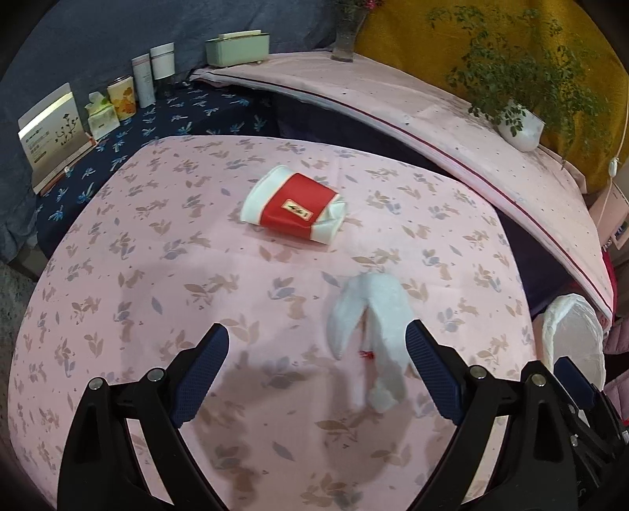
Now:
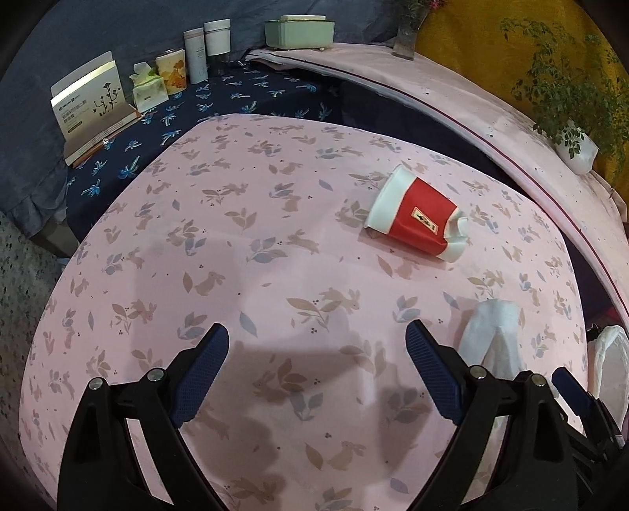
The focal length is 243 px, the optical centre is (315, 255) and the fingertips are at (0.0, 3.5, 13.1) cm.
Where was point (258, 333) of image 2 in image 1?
[163, 311]
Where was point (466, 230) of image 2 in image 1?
[339, 213]
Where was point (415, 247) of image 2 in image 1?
[291, 234]
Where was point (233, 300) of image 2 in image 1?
[148, 289]
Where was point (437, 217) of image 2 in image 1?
[313, 206]
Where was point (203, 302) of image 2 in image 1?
[130, 292]
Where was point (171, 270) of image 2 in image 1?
[111, 272]
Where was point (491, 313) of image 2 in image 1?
[360, 286]
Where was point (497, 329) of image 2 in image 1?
[366, 301]
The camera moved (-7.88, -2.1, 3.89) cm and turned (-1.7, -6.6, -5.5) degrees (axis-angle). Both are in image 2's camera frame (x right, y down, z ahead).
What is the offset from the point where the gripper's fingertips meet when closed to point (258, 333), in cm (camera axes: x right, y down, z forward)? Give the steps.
Same point in image 1: (163, 311)
Lens distortion: too large to triangulate
Estimated depth ≈ 16.0 cm
Right of the camera ≈ -4.0 cm
Down from the camera ≈ 5.4 cm
From the fingertips = (right, down, depth) - fingertips = (-4.0, 5.4, 16.0) - (0.0, 3.5, 13.1) = (-4.0, 1.9, 2.9) cm
Is that point where the fingertips would close? no
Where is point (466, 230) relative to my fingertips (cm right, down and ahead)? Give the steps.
Same point in image 1: (339, 213)
Lens distortion: too large to triangulate
Estimated depth ≈ 18.1 cm
Right of the camera ≈ 13.1 cm
Down from the camera ≈ -2.2 cm
From the fingertips = (right, down, depth) - fingertips = (13.1, -2.2, 18.1) - (0.0, 3.5, 13.1) = (13.1, -5.7, 5.0) cm
Is that point where the fingertips would close? no
